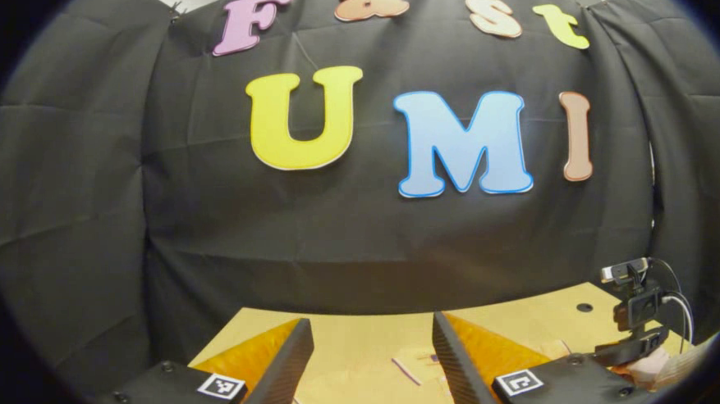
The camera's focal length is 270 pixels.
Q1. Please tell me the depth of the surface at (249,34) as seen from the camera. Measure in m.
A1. It's 0.757 metres away.

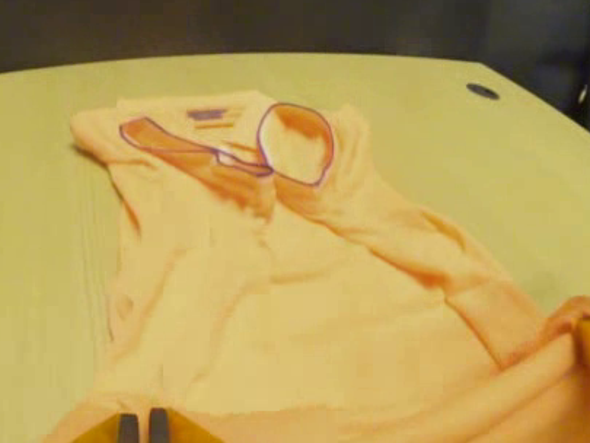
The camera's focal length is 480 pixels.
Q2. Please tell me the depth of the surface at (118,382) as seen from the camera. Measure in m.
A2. It's 0.210 metres away.

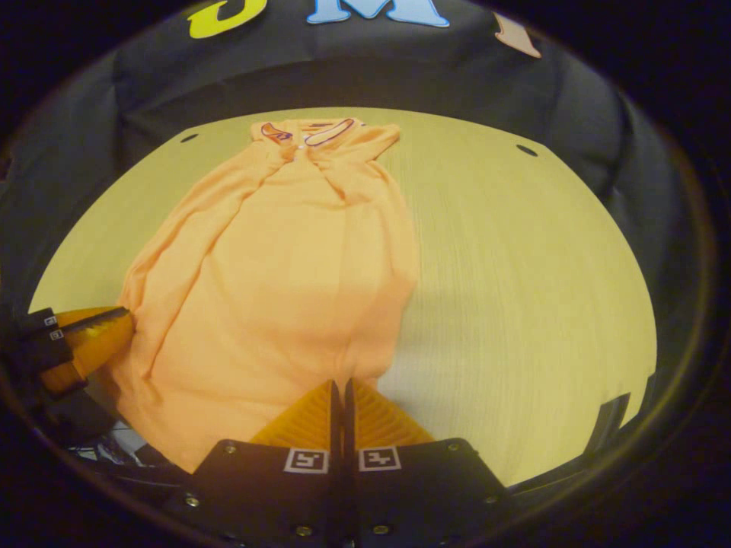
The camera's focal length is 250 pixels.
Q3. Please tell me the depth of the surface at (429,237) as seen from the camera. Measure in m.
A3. It's 0.204 metres away.

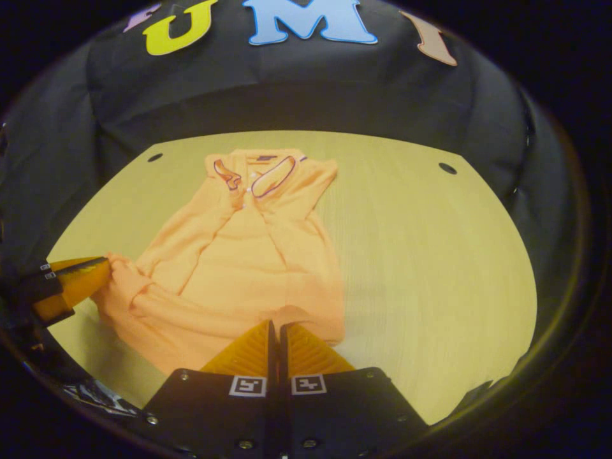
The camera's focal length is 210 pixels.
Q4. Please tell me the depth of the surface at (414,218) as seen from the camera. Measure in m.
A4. It's 0.286 metres away.

